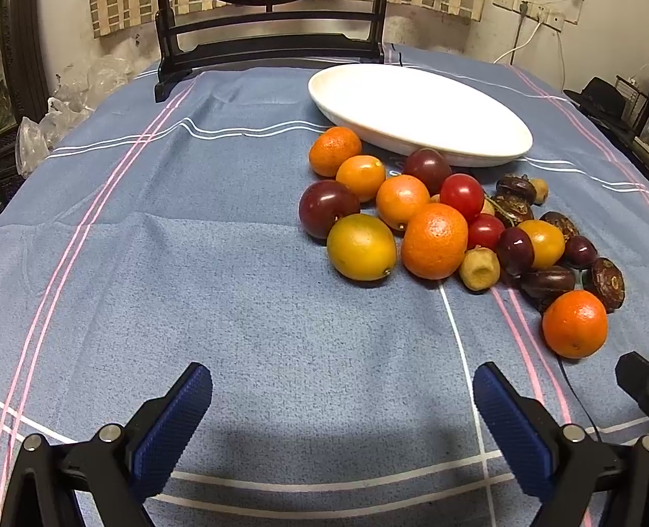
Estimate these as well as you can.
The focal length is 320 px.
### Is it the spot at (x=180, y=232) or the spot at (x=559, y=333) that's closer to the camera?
spot at (x=559, y=333)

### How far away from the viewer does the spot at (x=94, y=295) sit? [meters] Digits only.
0.175

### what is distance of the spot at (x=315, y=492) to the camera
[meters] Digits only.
0.112

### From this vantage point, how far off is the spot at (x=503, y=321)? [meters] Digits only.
0.168

